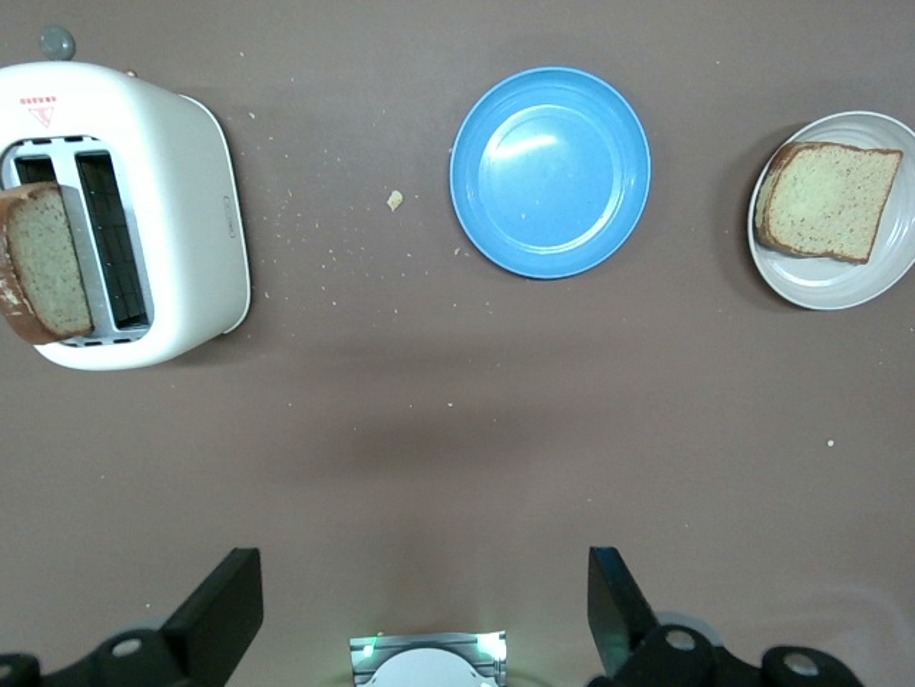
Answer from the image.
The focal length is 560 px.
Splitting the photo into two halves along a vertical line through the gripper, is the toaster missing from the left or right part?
right

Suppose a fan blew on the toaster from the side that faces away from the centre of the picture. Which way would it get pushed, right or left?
right

